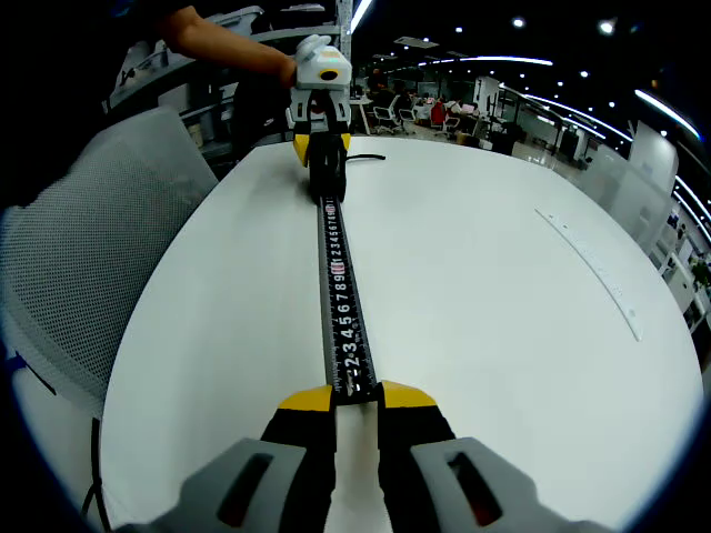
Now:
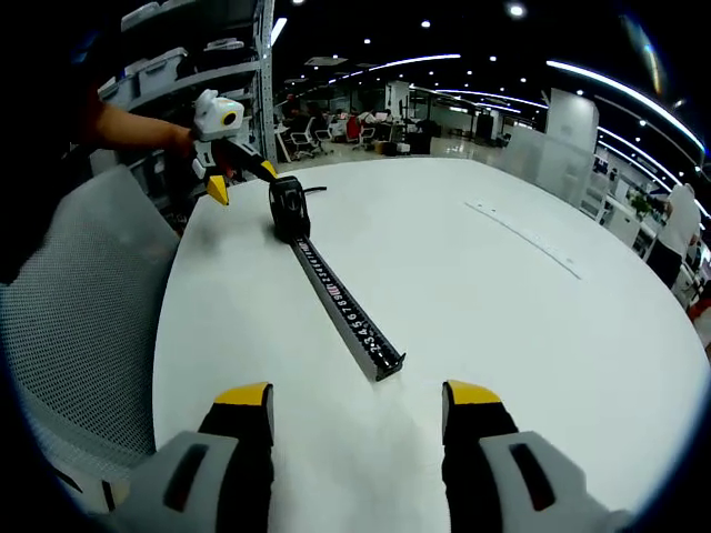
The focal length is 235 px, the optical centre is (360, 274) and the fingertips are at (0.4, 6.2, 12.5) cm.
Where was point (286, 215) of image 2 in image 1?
[319, 172]
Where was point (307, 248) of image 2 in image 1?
[333, 211]
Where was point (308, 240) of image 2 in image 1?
[338, 204]
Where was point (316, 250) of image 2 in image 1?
[341, 215]
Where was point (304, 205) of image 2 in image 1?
[343, 163]
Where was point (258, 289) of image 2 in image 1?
[264, 245]
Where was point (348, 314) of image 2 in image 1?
[340, 304]
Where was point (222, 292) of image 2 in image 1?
[229, 241]
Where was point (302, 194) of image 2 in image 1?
[342, 152]
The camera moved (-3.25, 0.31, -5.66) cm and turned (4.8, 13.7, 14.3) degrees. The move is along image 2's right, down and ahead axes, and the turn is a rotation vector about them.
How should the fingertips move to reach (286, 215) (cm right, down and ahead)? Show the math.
Same point in image 1: (319, 172)
Lens distortion: small
With the camera's turn undone = (319, 172) rotated by (-4.8, -13.7, -14.3) degrees = (237, 208)
Shift in x = 237 - 286 = -49 px
Pixels from centre = 237 - 360 = -123 px
Depth = (focal length × move right - pixels from centre × move ahead) / shift = (235 × (-3.25) - (-123) × (-5.66)) / (-49) = (-763.75 - 696.18) / (-49) = -1459.93 / (-49) = 29.8 cm
Right of the camera ≈ -10.1 cm
Down from the camera ≈ -7.9 cm
Offset = (right, down, depth) - fingertips = (-10.1, -7.9, 29.8) - (0.4, 6.2, 12.5) = (-10.5, -14.1, 17.3) cm
Between the fingers? no
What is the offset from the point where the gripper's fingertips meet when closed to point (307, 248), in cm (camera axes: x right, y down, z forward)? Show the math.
Same point in image 1: (333, 211)
Lens distortion: small
With the camera's turn undone = (333, 211) rotated by (-4.8, -13.7, -14.3) degrees = (261, 244)
Shift in x = 261 - 307 = -46 px
Pixels from centre = 261 - 360 = -99 px
Depth = (focal length × move right - pixels from centre × move ahead) / shift = (235 × (-3.25) - (-99) × (-5.66)) / (-46) = (-763.75 - 560.34) / (-46) = -1324.09 / (-46) = 28.8 cm
Right of the camera ≈ -6.7 cm
Down from the camera ≈ -3.3 cm
Offset = (right, down, depth) - fingertips = (-6.7, -3.3, 28.8) - (0.4, 6.2, 12.5) = (-7.1, -9.5, 16.3) cm
Between the fingers? no
